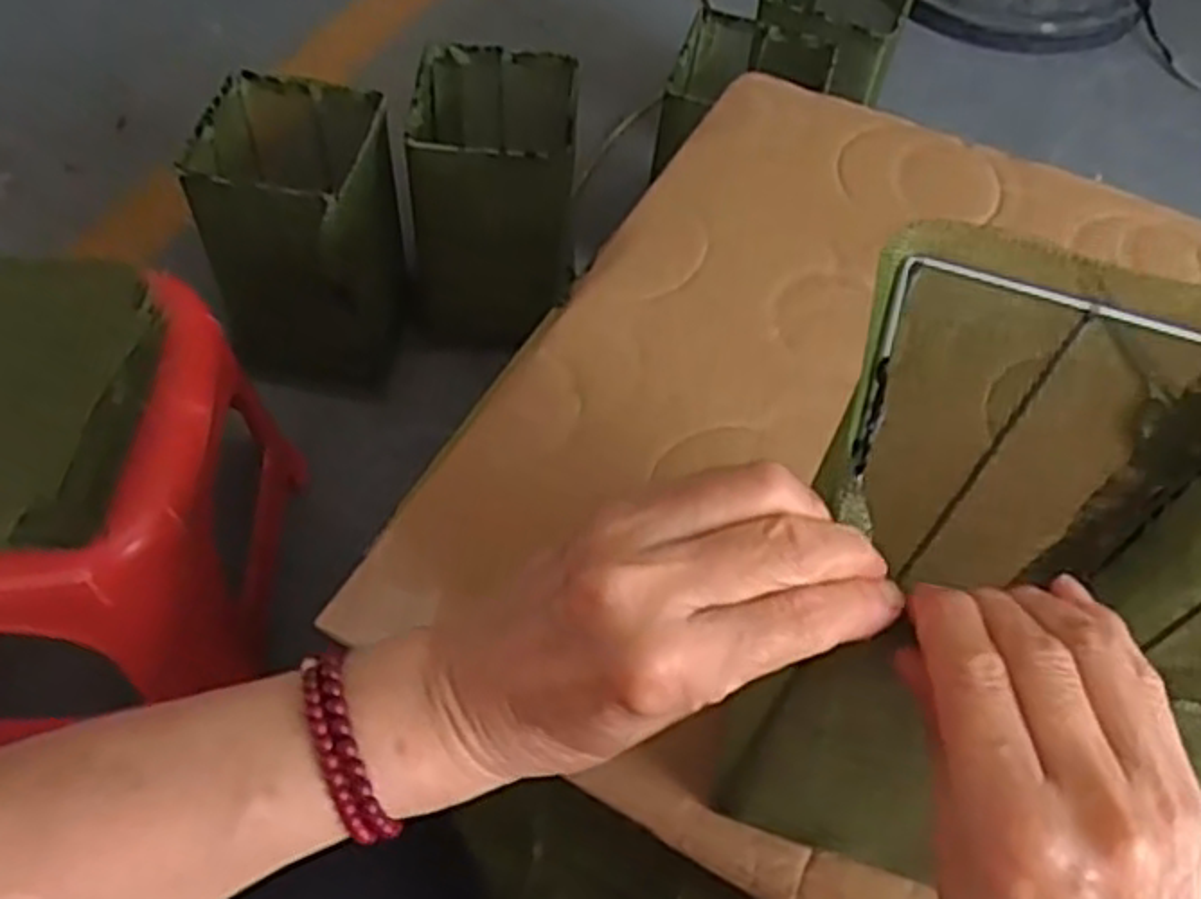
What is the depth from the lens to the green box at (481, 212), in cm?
101.2
